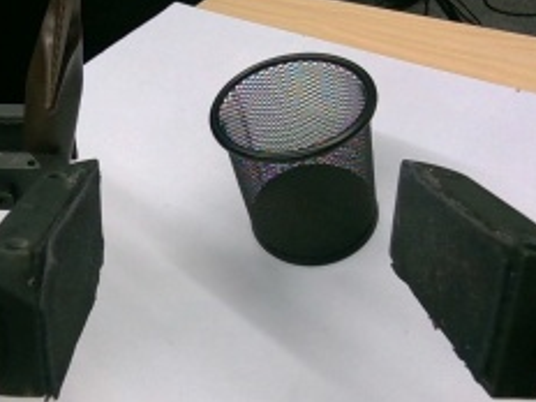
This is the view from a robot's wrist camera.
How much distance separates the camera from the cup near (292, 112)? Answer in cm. 32.1 cm
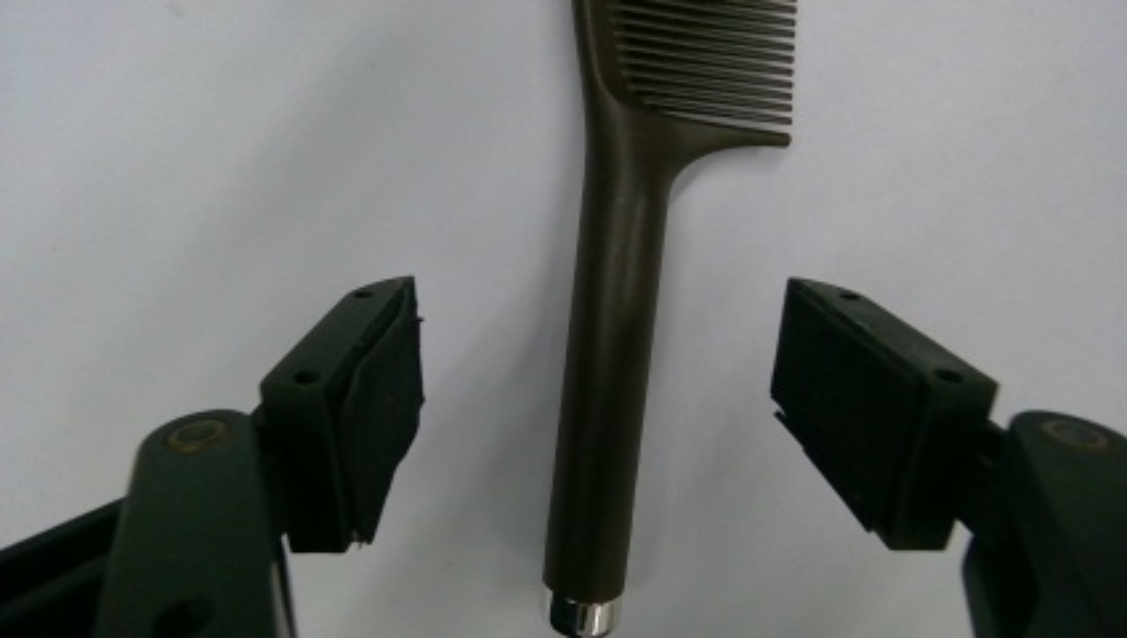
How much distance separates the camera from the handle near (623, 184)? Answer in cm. 12.0 cm
